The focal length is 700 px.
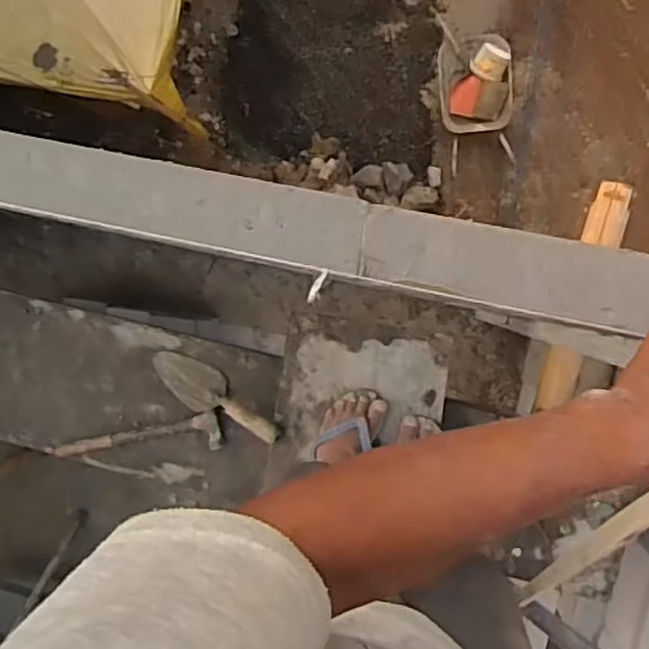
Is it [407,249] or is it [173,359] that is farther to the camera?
[173,359]

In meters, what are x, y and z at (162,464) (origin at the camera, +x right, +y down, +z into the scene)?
(-0.333, 0.289, 1.435)

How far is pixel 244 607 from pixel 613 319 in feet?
1.52

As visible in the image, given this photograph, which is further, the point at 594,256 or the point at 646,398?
the point at 594,256

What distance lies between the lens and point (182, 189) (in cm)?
67.4

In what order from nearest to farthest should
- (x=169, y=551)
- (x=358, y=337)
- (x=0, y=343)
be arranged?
(x=169, y=551) → (x=358, y=337) → (x=0, y=343)

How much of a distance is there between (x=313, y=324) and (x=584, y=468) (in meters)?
0.97

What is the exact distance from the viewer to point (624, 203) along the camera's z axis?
1.33m

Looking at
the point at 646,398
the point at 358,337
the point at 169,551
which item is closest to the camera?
the point at 169,551

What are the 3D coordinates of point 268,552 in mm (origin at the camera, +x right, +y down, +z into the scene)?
(-25, 103, 314)

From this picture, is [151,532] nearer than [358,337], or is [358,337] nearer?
[151,532]

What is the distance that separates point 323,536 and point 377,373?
0.96 meters

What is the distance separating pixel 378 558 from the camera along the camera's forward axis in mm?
342

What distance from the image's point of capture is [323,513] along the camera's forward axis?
0.34 metres

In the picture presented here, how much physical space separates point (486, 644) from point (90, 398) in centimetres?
99.1

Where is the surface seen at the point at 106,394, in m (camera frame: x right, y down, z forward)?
(-0.451, 0.144, 1.439)

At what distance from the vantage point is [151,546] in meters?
0.32

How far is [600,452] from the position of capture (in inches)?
14.14

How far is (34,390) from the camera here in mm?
1491

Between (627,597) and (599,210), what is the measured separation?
3.064 ft

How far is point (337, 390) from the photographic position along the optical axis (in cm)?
130.9

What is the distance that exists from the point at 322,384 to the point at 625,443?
0.96m

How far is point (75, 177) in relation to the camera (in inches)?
27.13
